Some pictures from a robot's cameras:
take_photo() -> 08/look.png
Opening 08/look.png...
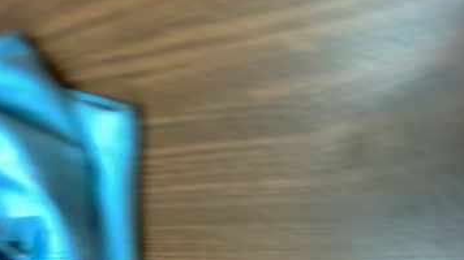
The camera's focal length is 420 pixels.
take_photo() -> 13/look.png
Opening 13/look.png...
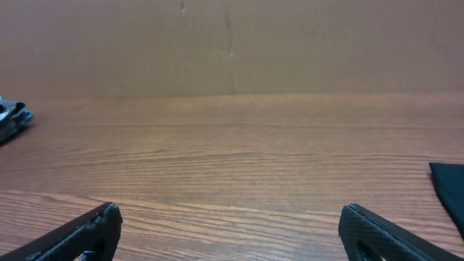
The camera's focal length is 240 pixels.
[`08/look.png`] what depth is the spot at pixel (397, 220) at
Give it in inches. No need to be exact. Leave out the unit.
7
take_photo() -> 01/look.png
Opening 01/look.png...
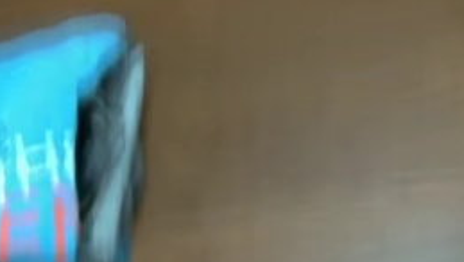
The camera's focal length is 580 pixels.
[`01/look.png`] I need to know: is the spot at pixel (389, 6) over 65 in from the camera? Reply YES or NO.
NO.
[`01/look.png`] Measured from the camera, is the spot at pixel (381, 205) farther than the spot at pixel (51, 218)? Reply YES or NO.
YES.
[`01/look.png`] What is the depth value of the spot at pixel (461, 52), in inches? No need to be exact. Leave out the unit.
25
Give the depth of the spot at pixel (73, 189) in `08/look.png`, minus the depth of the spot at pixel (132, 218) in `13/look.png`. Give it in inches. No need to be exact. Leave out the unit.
-3
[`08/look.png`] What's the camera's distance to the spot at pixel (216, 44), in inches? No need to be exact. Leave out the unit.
8
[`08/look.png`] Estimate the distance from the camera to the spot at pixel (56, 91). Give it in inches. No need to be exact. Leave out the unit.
9
